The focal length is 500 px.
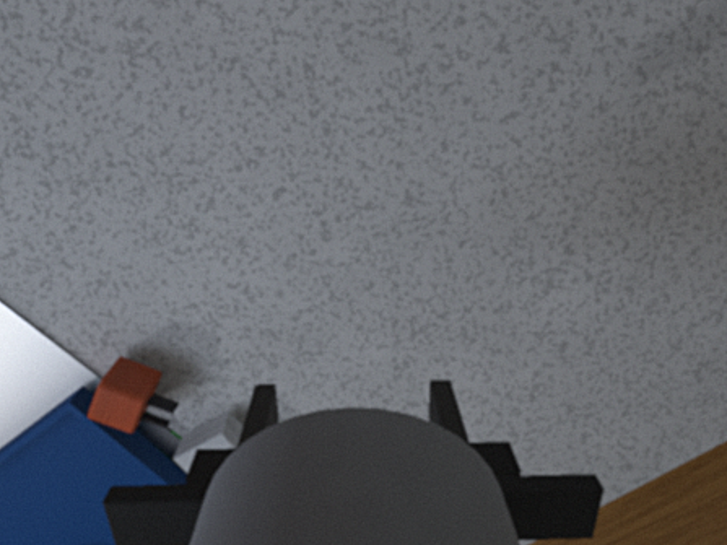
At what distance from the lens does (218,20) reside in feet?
0.797

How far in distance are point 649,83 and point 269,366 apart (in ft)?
0.891

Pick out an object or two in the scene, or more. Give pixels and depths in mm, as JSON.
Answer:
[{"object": "tray", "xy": [52, 500], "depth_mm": 360}, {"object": "plug", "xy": [129, 397], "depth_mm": 292}]

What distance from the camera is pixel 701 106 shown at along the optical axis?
0.264 m

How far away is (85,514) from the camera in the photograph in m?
0.366

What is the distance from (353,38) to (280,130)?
0.197 ft

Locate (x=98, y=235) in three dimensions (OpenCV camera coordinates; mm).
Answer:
(-154, -22, 286)

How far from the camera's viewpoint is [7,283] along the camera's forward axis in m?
0.297

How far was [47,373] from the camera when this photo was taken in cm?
32.0

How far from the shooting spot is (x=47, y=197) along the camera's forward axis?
277 millimetres

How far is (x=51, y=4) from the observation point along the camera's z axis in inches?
9.39

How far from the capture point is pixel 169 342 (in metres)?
0.315

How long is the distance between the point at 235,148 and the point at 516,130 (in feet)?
0.499

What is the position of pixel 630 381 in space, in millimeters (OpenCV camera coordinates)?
(176, 72, 334)
